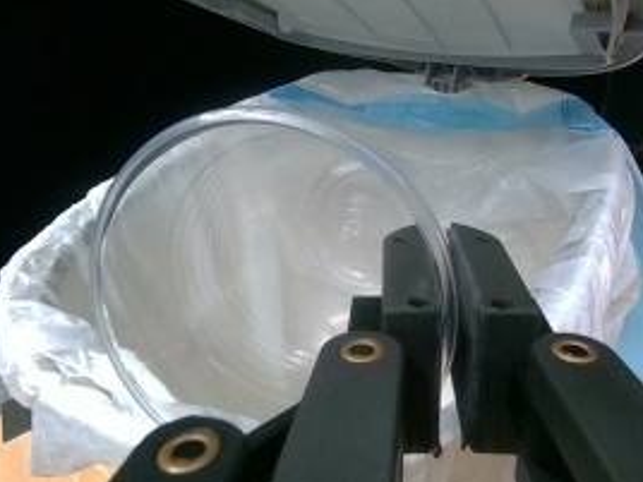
Are the camera and the surface at x=555, y=116 separated by more than 33cm? True or false? -> false
Has the surface at x=341, y=401 got more than 10cm of space between it and the camera? True or false? -> false
Please report the distance between the lens and the surface at x=106, y=255. Use a full sentence. -> The depth of the surface at x=106, y=255 is 16.5cm.
For my depth test, please say which of the surface at x=101, y=217 and the surface at x=469, y=147 is the farther object. Use a full sentence. -> Seen from the camera, of the surface at x=101, y=217 and the surface at x=469, y=147 the further one is the surface at x=469, y=147.
